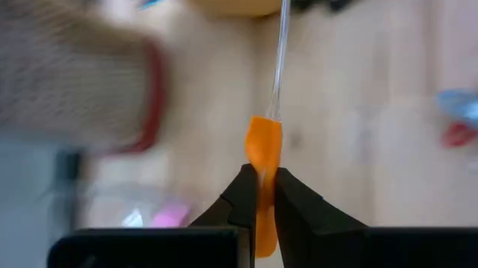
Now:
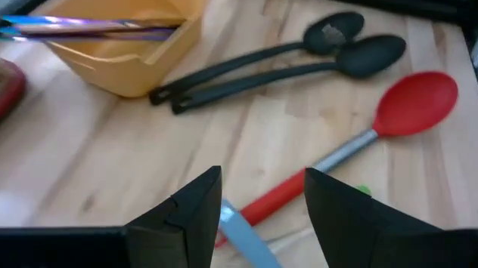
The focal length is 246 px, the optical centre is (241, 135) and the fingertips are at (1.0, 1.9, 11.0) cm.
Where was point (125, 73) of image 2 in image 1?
out of view
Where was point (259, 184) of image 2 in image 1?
out of view
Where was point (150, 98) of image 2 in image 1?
[293, 5]
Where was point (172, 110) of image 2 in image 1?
[327, 8]
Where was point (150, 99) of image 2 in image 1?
[293, 6]
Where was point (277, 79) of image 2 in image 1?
out of view
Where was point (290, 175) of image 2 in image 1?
out of view
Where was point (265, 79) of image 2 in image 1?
out of view
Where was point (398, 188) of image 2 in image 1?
out of view
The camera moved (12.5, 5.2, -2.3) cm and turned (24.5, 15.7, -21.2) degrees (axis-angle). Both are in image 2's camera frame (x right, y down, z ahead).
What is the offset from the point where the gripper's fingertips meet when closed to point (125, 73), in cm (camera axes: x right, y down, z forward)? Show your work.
Match in image 1: out of view, so can't triangulate
Depth: about 28.2 cm
Right of the camera = (x - centre x) * depth / focal length = (125 - 241) * 28.2 / 246 = -13.3 cm
Down from the camera = (y - centre y) * depth / focal length = (73 - 135) * 28.2 / 246 = -7.1 cm
Offset = (right, down, depth) - fingertips = (-13.3, -7.1, 28.2) - (1.0, 1.9, 11.0) = (-14.3, -9.0, 17.2) cm
If I closed now, would that point be between the fingertips? no
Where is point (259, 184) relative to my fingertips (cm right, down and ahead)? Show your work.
Match in image 1: out of view, so can't triangulate
Depth: about 28.7 cm
Right of the camera = (x - centre x) * depth / focal length = (259 - 241) * 28.7 / 246 = 2.1 cm
Down from the camera = (y - centre y) * depth / focal length = (184 - 135) * 28.7 / 246 = 5.7 cm
Offset = (right, down, depth) - fingertips = (2.1, 5.7, 28.7) - (1.0, 1.9, 11.0) = (1.1, 3.8, 17.7) cm
If I closed now, would that point be between the fingertips? no
